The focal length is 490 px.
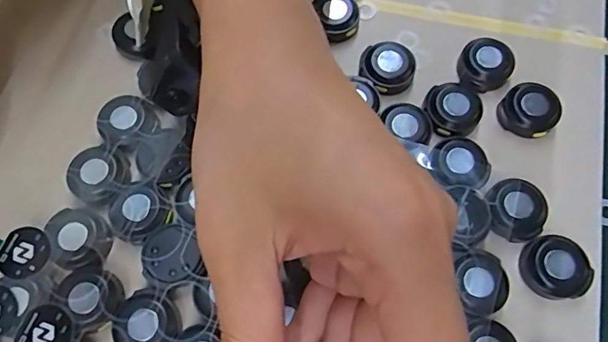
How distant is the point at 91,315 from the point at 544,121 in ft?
0.799

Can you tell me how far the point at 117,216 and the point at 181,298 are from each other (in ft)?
0.167

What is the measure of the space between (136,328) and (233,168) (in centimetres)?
12.7

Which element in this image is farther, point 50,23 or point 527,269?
point 50,23

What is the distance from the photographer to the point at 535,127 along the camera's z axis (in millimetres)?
258

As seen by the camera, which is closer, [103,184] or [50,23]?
[103,184]

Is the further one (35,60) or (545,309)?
(35,60)

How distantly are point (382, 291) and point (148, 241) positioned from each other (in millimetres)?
154

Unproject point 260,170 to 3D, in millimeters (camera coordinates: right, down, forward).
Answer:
(-11, 0, 126)

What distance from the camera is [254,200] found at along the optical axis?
12.7cm

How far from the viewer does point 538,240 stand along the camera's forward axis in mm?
237

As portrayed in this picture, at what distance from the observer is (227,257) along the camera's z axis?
0.132 metres

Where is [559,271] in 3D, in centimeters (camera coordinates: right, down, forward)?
(11.9, 4.7, 22.7)

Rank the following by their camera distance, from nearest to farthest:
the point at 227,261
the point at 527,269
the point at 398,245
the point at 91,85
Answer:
the point at 398,245 → the point at 227,261 → the point at 527,269 → the point at 91,85

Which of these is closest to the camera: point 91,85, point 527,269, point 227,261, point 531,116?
point 227,261

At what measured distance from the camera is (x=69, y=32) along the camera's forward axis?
30.4 centimetres

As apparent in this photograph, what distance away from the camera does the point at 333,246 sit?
120 mm

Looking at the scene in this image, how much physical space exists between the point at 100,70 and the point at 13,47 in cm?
6.6

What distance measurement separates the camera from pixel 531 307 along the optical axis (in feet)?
0.774

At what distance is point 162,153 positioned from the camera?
9.85 inches

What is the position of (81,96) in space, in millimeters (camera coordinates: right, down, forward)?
(-130, -44, 286)

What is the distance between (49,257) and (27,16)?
0.550 feet

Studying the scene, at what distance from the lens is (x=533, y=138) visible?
263 mm
